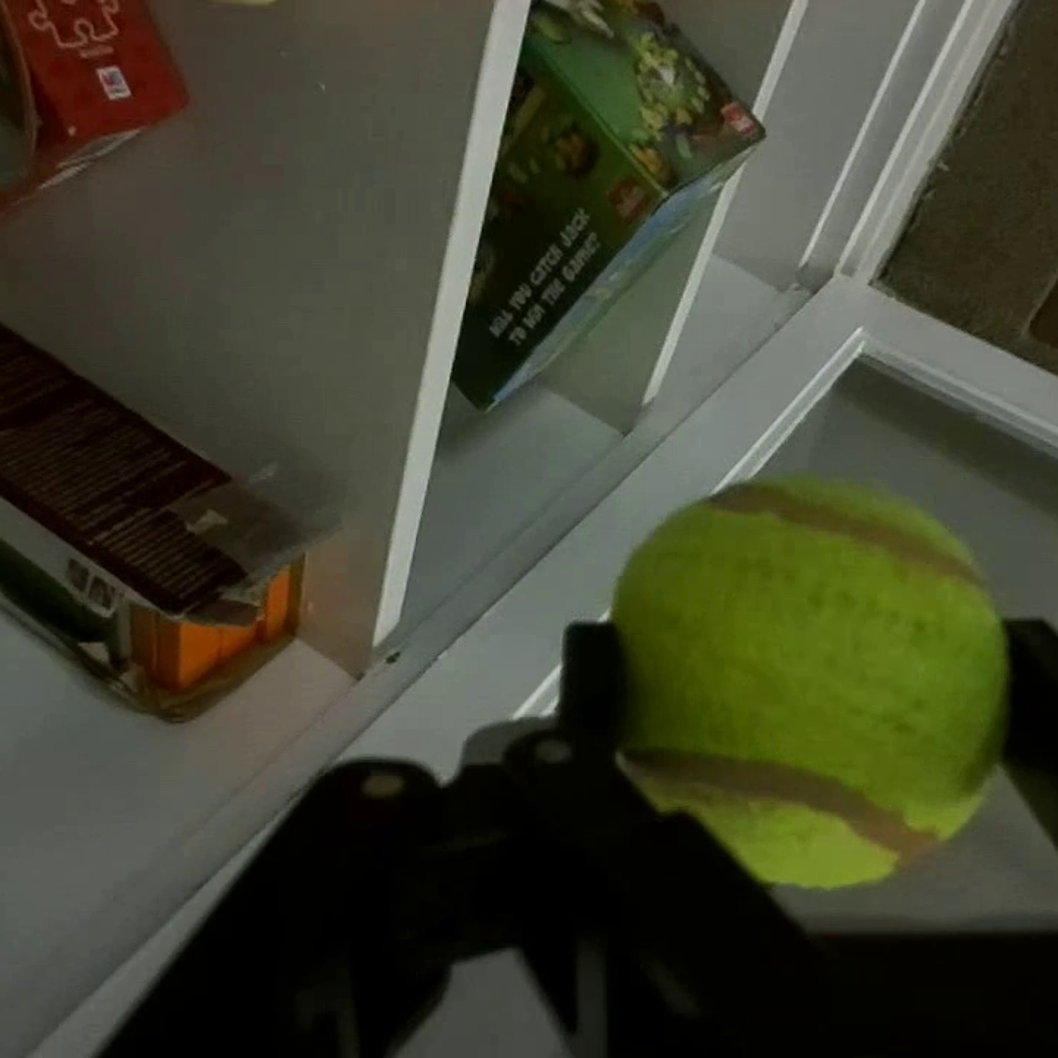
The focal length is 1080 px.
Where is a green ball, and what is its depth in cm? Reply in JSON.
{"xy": [804, 669], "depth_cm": 14.1}
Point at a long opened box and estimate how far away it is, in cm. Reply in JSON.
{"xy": [5, 438], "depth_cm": 48.2}
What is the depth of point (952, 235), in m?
0.974
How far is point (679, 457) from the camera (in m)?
0.689
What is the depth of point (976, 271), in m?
0.983
